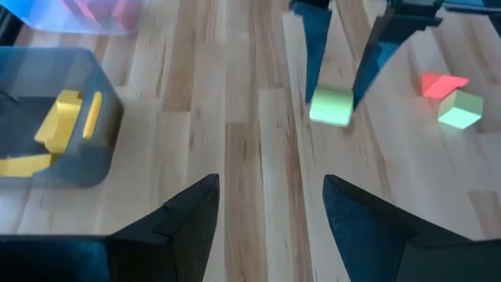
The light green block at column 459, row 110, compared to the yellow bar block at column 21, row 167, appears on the right side in the image.
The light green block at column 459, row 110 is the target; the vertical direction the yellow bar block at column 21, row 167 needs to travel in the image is up.
